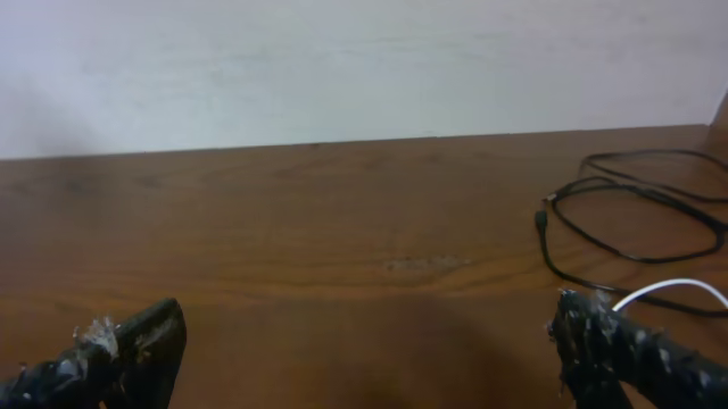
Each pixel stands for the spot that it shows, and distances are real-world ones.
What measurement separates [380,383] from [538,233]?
0.24 m

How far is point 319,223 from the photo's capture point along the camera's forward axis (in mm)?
427

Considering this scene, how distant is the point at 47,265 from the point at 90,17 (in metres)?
0.36

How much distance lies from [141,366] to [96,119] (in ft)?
2.22

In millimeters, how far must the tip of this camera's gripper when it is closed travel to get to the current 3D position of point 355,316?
223

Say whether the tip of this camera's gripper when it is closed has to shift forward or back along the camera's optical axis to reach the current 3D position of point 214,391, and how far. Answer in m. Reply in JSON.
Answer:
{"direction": "forward", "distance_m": 0.165}

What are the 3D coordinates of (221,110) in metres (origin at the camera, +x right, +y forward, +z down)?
(-0.225, 0.595, -0.149)

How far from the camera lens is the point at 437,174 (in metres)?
0.51

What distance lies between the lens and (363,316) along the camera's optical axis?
30.9 cm

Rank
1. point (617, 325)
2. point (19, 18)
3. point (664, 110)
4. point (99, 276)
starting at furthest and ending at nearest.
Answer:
point (664, 110), point (19, 18), point (99, 276), point (617, 325)

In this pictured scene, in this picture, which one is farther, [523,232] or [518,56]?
[518,56]

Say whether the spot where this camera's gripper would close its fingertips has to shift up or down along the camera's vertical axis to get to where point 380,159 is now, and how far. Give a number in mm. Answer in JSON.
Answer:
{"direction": "up", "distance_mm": 100}

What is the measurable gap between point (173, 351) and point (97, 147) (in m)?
0.69

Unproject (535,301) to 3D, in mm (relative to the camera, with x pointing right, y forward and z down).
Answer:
(148, 312, 84)

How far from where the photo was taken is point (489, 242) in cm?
38.0

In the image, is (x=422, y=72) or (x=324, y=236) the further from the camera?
(x=422, y=72)

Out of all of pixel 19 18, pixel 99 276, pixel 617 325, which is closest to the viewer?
pixel 617 325

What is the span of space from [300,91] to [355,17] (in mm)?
136

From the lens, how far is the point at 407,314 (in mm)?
309

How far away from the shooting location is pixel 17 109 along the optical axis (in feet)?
1.95

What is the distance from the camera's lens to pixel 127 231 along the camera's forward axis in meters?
0.44

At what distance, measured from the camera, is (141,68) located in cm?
56.1

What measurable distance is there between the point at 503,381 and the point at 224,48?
54.8 cm

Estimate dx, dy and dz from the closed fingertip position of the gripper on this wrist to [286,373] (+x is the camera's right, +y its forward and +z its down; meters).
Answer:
(-0.054, 0.175, 0.090)

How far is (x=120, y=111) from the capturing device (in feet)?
1.96

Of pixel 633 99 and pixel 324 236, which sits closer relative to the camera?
pixel 324 236

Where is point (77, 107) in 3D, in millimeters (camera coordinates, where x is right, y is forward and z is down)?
(-458, 592, -155)
